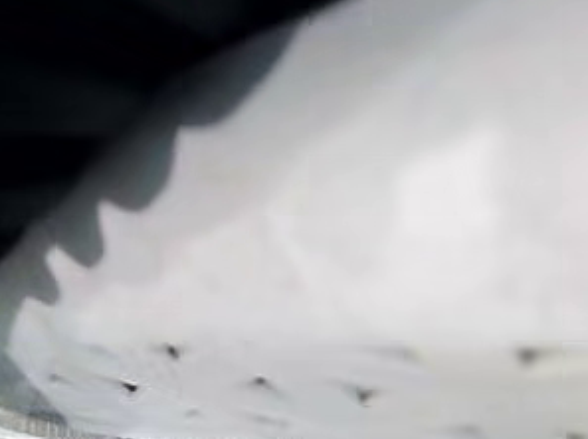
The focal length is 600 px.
### Distance of the surface at <472, 337> relative to the surface at <137, 352>? Roughly is fine.
0.04 metres

### Would you say the surface at <137, 352> is behind the surface at <472, 337>, depth-wise, from the camera's view? Write 1 for yes and 0 for no.
1

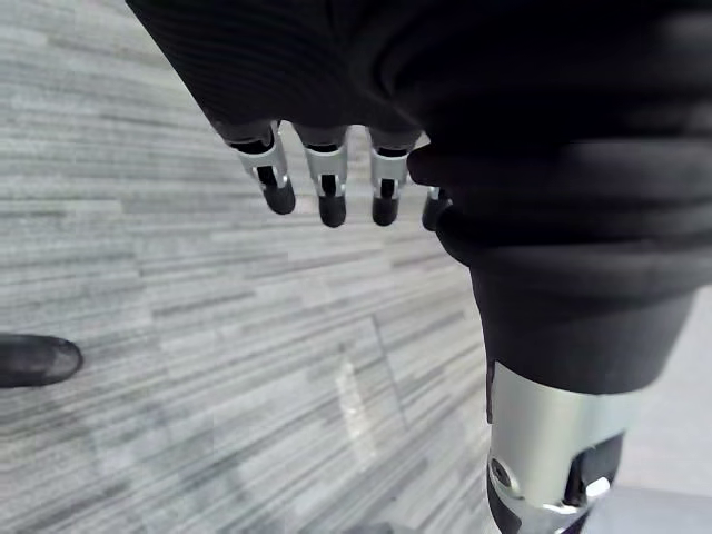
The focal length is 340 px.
### Distance of the surface at <415, 474> relative to the surface at <157, 198>? Roughly is fine.
0.80 metres

### Would you say the surface at <157, 198> is behind the surface at <415, 474>, depth-wise, from the camera's view? Write 1 for yes and 0 for no.
0

